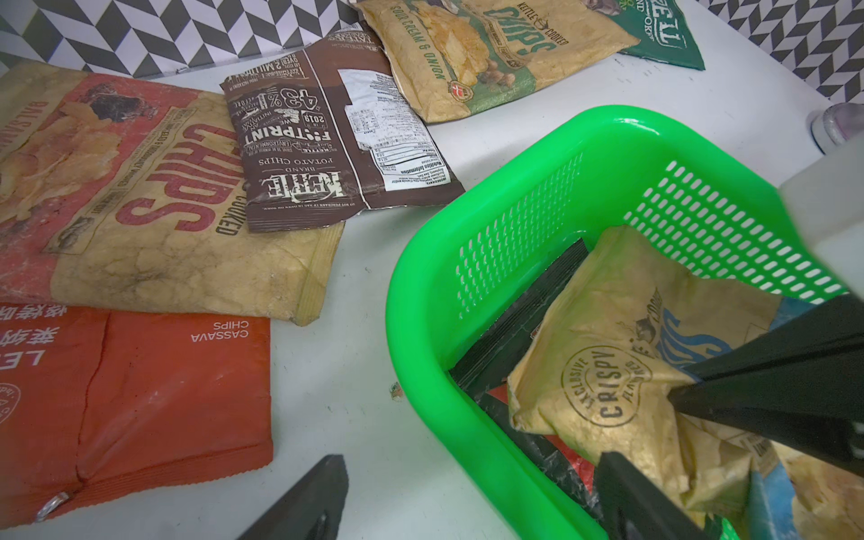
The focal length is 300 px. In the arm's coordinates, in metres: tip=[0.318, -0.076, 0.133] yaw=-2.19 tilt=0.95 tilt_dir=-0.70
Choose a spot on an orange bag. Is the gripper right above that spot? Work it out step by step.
Orange bag: at (136, 396)
Where the gripper would land: (445, 456)
Gap right in the picture ≈ -0.170 m
Gap up in the picture ≈ 0.028 m
Picture right, in the arm's axes = (cos(yaw), sin(yaw)) = (cos(-2.19), sin(-2.19)) = (-0.580, -0.814)
Picture up, in the arm's axes = (-sin(yaw), cos(yaw)) = (0.814, -0.580)
Move = gap right × picture right + gap up × picture up = -0.170 × (-0.580, -0.814) + 0.028 × (0.814, -0.580) = (0.121, 0.122) m
Target = tip + move = (0.318, -0.076) + (0.121, 0.122) = (0.439, 0.046) m
Length of the move = √(0.121² + 0.122²) = 0.172 m
Lined up (within 0.02 m)? 0.172 ≥ 0.02, so no
